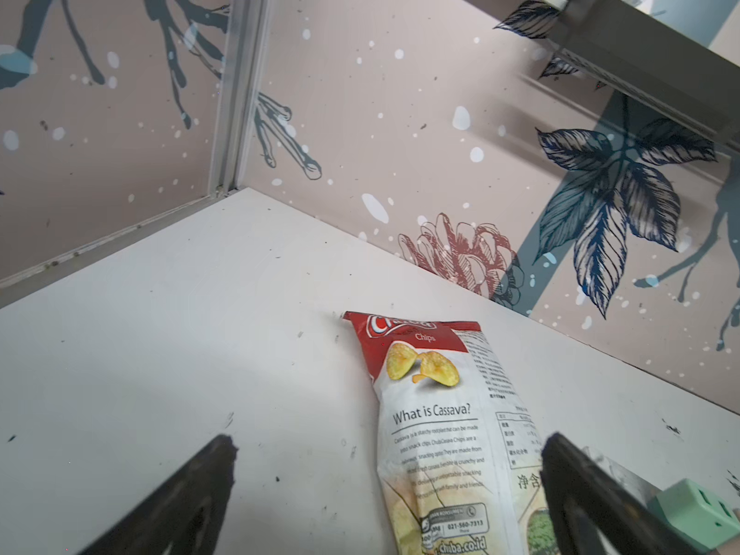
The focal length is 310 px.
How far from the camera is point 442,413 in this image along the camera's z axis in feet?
0.791

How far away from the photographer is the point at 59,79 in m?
0.294

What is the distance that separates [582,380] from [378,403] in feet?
1.215

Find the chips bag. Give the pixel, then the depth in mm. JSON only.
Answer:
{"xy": [444, 433], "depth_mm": 234}

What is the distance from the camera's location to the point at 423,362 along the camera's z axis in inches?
10.32

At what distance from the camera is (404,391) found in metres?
0.245

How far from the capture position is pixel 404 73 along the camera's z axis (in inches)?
19.22

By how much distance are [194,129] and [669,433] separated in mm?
839

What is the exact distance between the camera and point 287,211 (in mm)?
545

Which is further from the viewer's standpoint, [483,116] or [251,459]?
[483,116]

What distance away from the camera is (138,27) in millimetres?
341

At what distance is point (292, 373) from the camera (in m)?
0.294

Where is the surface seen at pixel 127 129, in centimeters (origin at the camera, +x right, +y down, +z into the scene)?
(-28.3, -16.3, 37.9)

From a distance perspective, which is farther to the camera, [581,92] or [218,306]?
[581,92]

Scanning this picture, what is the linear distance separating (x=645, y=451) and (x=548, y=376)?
0.449 feet

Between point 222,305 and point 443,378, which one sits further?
point 222,305

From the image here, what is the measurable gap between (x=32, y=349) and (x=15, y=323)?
29 millimetres

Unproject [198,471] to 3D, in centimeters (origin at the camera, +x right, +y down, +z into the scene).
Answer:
(-4.2, 4.5, 8.1)
